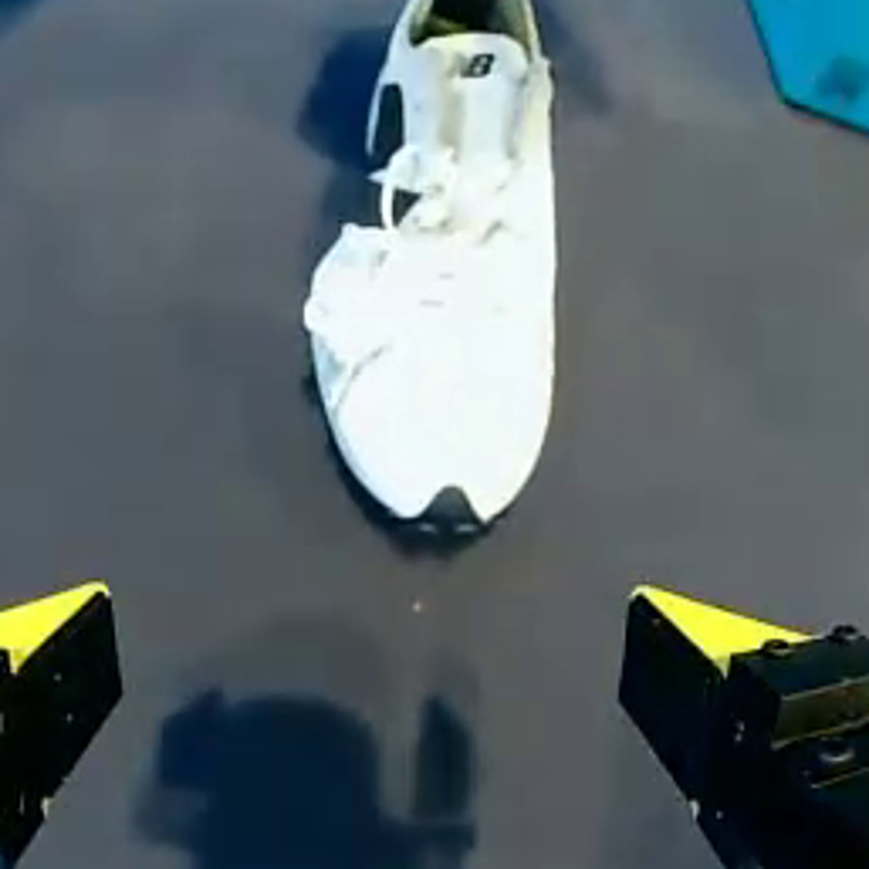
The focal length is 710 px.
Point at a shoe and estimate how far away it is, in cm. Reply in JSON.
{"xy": [427, 312], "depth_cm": 27.5}
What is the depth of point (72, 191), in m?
0.374
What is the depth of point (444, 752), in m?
0.265
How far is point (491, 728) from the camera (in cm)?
27.0
